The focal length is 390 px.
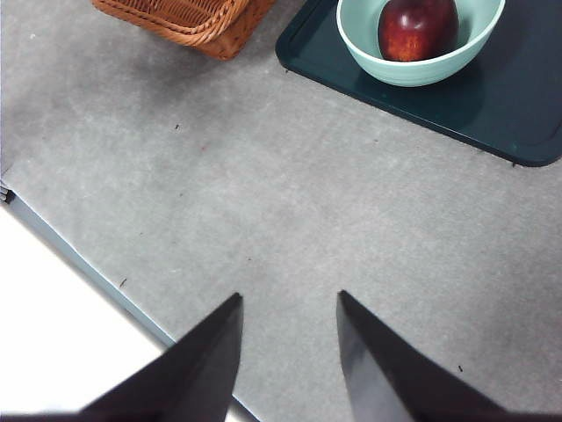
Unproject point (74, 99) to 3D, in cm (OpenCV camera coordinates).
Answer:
(-24.5, -12.6, 45.6)

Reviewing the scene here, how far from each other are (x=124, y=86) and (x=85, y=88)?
2.14 inches

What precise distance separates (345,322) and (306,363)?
0.195m

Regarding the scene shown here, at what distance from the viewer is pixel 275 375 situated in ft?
0.932

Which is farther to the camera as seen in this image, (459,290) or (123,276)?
(123,276)

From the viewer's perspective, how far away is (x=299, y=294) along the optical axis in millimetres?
300

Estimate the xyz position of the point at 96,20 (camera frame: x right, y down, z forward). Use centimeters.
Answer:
(-24.1, -23.8, 50.0)

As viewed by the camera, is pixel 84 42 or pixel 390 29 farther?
pixel 84 42

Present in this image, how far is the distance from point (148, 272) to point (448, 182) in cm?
25.7

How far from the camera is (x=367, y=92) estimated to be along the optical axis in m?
0.344

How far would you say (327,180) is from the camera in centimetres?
32.8

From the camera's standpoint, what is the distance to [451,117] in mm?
314

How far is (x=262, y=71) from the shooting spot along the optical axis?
392 millimetres

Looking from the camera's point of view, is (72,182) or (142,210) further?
(72,182)

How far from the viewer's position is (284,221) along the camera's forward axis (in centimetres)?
32.5

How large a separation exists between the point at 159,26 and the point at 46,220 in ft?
0.722

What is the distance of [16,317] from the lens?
1.200 feet

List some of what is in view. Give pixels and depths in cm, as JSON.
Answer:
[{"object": "ridged teal bowl", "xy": [413, 72], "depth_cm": 28.3}, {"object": "glossy plum", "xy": [417, 29], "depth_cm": 29.2}, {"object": "matte grey table", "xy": [264, 221], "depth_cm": 33.0}]
